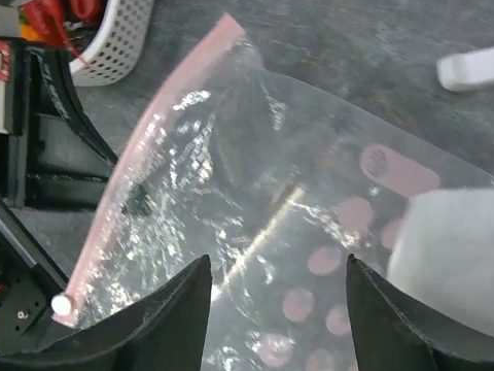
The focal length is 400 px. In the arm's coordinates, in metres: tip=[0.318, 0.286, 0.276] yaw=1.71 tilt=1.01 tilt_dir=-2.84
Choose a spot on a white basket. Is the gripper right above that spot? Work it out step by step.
White basket: pixel (112, 55)
Where the gripper would land: (345, 263)
Offset right in the image ≈ -0.232 m
Offset up in the image ≈ 0.219 m
Image right, in the arm's axes = (cos(yaw), sin(yaw)) = (cos(1.71), sin(1.71)) = (-0.139, 0.990)
Image up, in the arm's axes = (-sin(yaw), cos(yaw)) = (-0.990, -0.139)
Move = offset right × image right + offset up × image up = -0.232 × (-0.139, 0.990) + 0.219 × (-0.990, -0.139) = (-0.185, -0.260) m
New position = tip + move = (0.318, 0.286) + (-0.185, -0.260) = (0.133, 0.026) m
Distance to move = √((-0.185)² + (-0.260)²) = 0.319 m
Lined up (within 0.02 m)? 0.319 ≥ 0.02, so no
